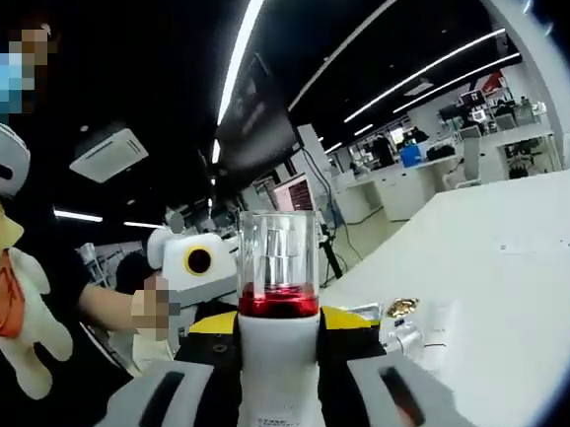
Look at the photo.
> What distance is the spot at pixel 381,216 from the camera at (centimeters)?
349.7
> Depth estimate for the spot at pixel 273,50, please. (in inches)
81.9
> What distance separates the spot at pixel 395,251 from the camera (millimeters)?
646
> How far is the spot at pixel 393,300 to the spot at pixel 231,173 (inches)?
37.0
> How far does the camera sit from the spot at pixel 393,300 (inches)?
16.7
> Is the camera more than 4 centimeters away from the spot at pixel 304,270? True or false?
True.
